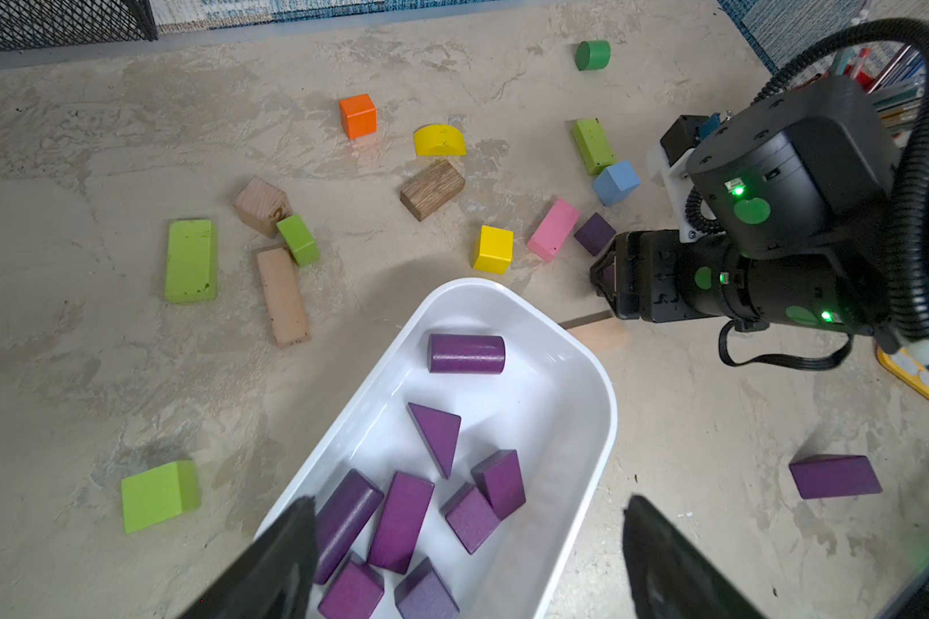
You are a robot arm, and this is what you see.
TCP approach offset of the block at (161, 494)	93 mm
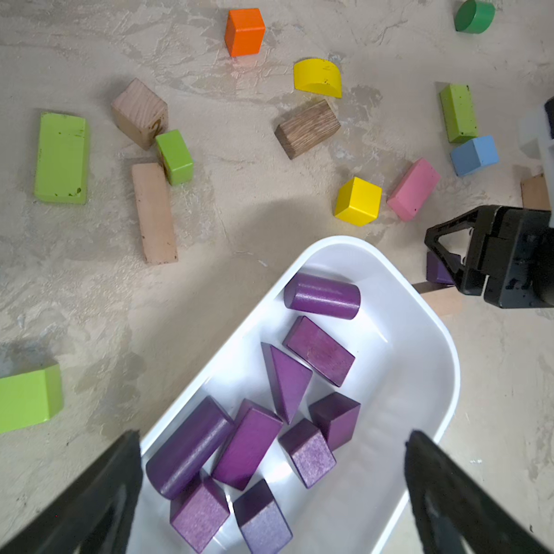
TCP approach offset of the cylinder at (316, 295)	151 mm
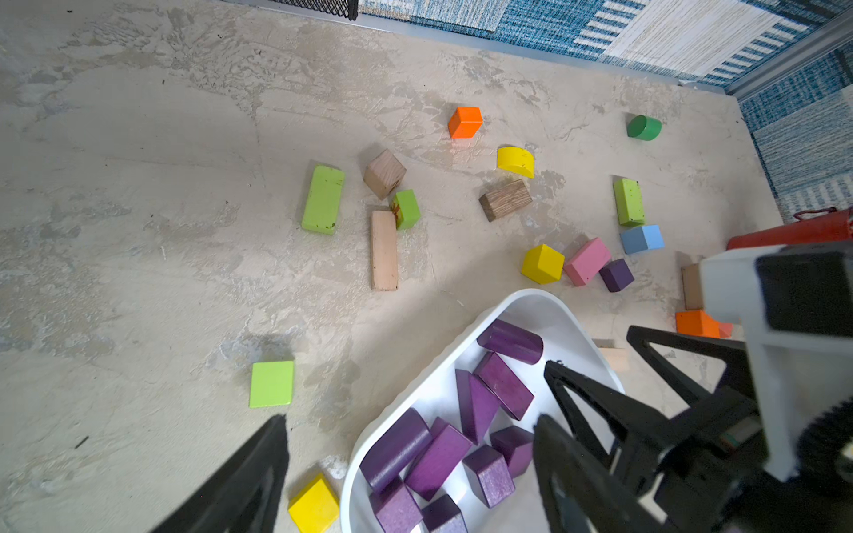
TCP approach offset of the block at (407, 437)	91 mm
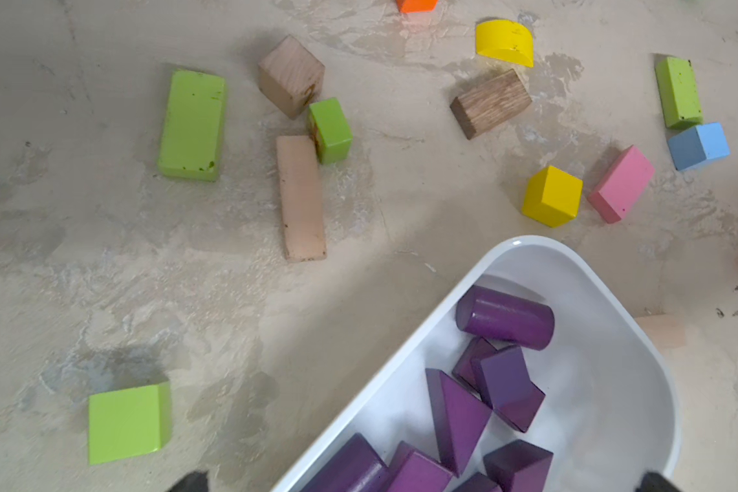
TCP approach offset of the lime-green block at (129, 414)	88 mm
